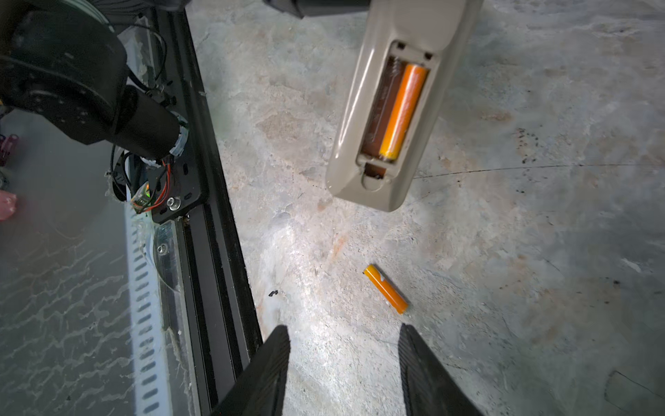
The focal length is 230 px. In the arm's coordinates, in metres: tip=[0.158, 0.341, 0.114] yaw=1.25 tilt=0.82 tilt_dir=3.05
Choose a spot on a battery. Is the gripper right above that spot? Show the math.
Battery: at (414, 75)
Spot straight below the gripper: (371, 313)
Error right in the picture ≈ 0.040 m
Error up in the picture ≈ 0.106 m
Picture right, in the arm's axes = (cos(yaw), sin(yaw)) = (cos(1.25), sin(1.25)) = (0.315, 0.949)
Picture up, in the arm's axes = (-sin(yaw), cos(yaw)) = (-0.949, 0.315)
Move = error right * picture right + error up * picture up = 0.040 * (0.315, 0.949) + 0.106 * (-0.949, 0.315) = (-0.088, 0.071) m
New position = tip + move = (0.158, 0.341) + (-0.088, 0.071) = (0.070, 0.412) m
Distance to move = sqrt((-0.088)^2 + 0.071^2) = 0.113 m
Lined up (within 0.02 m)? 0.113 >= 0.02, so no
